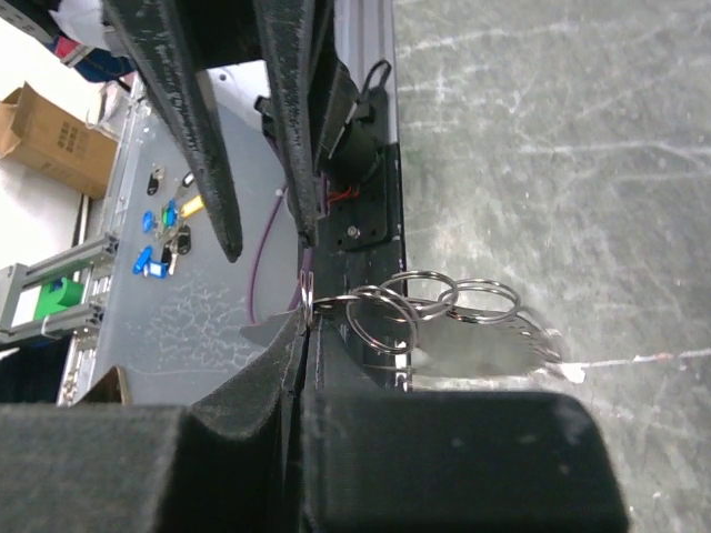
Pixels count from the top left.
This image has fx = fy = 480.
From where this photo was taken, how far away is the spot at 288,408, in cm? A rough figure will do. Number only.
7
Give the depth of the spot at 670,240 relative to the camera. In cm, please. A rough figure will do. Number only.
35
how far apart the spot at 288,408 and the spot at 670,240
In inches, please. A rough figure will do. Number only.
14
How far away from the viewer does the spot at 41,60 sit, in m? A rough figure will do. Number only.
2.72
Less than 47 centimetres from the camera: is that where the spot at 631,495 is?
Yep.
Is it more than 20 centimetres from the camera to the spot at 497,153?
Yep.
